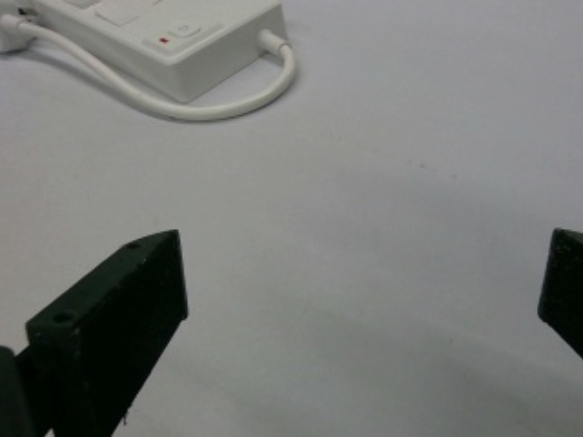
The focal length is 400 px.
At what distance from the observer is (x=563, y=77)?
196 mm

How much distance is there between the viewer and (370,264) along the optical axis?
0.473 ft

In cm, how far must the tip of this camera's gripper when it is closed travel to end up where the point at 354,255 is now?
3.7

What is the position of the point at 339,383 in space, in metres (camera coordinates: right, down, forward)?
(0.015, 0.050, 0.120)

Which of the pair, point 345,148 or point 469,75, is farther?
point 469,75

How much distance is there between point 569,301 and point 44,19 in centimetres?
36.1

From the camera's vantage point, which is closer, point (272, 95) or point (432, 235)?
point (432, 235)

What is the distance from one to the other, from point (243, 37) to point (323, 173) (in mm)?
110

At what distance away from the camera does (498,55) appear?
21.7 centimetres

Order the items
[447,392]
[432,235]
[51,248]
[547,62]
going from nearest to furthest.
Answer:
[447,392] → [432,235] → [51,248] → [547,62]

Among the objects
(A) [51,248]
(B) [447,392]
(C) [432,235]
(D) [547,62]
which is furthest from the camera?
(D) [547,62]

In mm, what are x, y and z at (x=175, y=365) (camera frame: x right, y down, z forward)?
(-37, 48, 132)

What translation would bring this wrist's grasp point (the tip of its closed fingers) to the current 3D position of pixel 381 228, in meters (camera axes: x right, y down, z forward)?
(0.017, -0.002, 0.042)

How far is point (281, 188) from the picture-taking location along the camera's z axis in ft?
0.57

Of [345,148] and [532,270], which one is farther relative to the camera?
[345,148]

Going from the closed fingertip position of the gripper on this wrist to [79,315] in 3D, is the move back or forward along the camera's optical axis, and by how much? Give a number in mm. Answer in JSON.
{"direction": "back", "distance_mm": 49}

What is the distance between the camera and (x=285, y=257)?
0.498 ft

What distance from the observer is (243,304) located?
0.14 meters

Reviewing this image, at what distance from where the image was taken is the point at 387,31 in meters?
0.25

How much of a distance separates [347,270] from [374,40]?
16.7cm

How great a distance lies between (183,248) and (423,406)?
4.11 inches

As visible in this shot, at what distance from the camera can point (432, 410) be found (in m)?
0.11

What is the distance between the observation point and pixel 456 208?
0.504 ft

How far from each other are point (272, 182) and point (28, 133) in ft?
0.48

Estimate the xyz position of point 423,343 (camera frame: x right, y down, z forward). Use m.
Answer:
(0.042, 0.040, 0.123)

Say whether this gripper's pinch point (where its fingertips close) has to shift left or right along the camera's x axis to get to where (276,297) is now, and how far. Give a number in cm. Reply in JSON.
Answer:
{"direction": "left", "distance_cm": 2.4}

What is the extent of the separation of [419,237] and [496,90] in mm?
106
